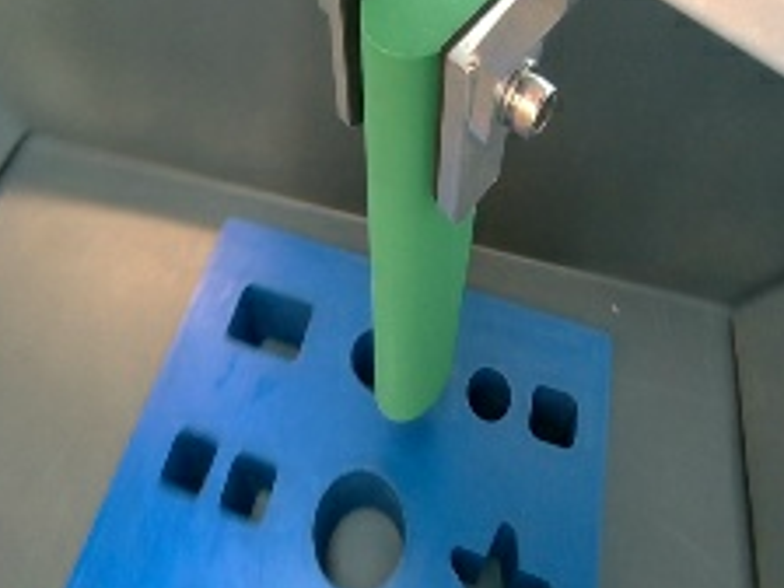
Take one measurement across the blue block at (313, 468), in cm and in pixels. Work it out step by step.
True size: about 23.6 cm
Endpoints: (125, 459), (601, 484)
Apparent size = sqrt((601 - 125)^2 + (484 - 459)^2) = 477 px
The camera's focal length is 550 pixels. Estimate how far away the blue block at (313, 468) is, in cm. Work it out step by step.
Depth = focal length * true size / apparent size = 550 * 23.6 / 477 = 27.2 cm
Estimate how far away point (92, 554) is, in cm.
25.5
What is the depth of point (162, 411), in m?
0.285
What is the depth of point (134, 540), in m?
0.257
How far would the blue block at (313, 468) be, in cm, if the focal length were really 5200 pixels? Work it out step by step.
Depth = focal length * true size / apparent size = 5200 * 23.6 / 477 = 257.3 cm
